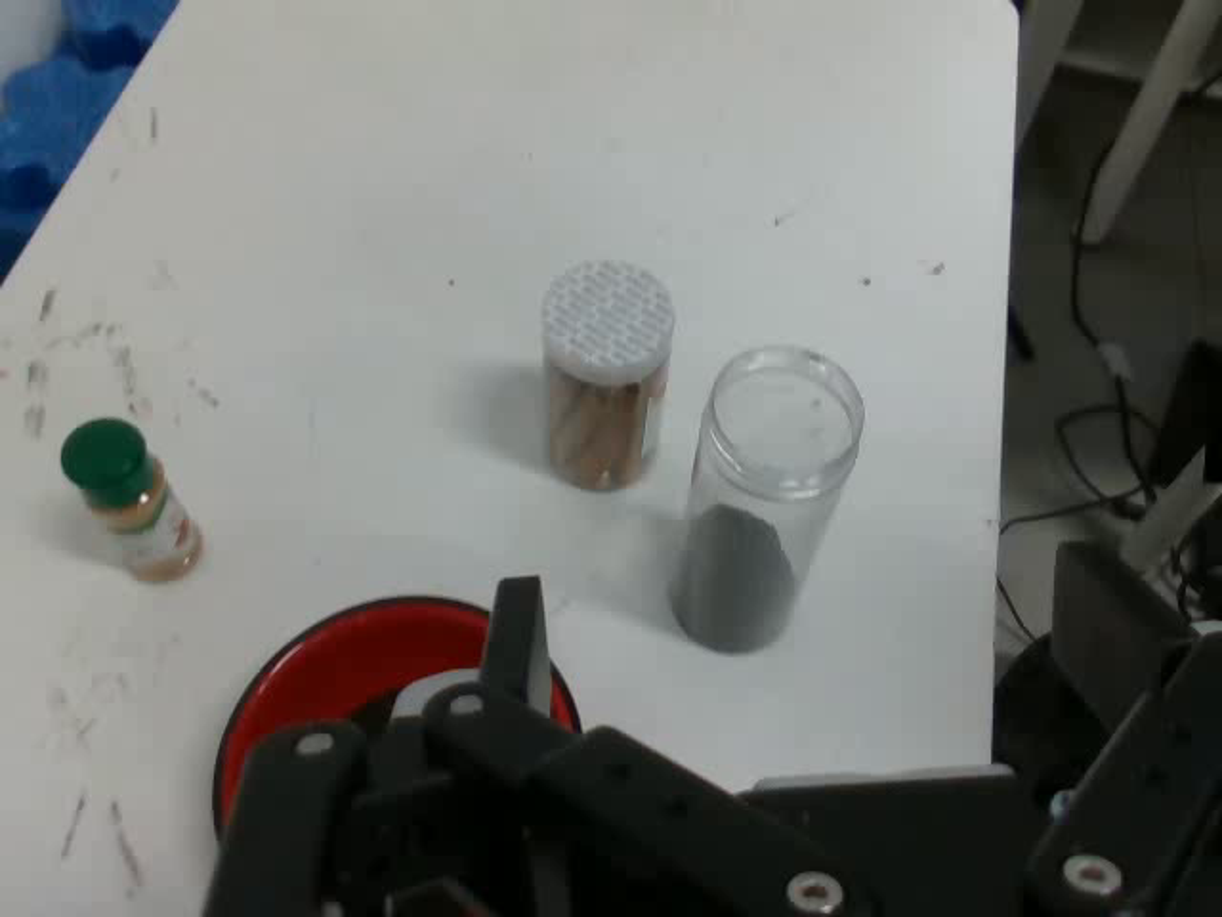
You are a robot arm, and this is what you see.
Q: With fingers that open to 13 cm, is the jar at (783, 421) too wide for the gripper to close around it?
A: Nope.
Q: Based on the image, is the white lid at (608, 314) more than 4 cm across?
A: Yep.
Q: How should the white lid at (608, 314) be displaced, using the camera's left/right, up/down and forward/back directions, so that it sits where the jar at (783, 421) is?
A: 7.0 cm right, then 5.4 cm down, then 8.8 cm back.
